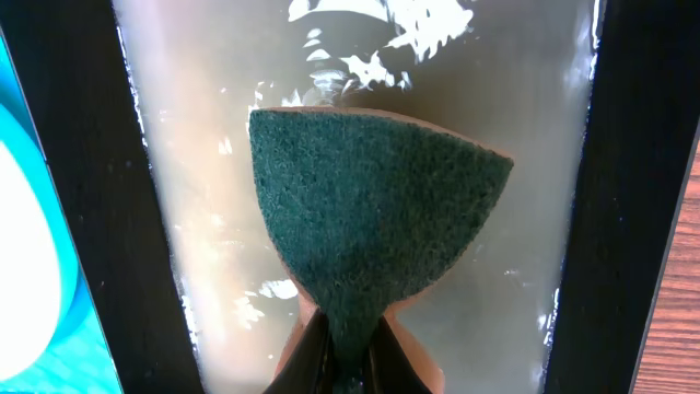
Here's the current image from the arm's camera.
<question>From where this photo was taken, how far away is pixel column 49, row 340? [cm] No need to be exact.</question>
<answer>18</answer>
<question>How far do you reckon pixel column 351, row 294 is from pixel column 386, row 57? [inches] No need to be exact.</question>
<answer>3</answer>
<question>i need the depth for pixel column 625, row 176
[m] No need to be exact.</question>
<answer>0.11</answer>
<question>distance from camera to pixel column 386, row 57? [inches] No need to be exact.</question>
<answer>5</answer>
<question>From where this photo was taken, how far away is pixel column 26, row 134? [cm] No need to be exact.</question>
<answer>15</answer>
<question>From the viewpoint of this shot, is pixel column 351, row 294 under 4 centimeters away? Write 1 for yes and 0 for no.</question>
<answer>0</answer>
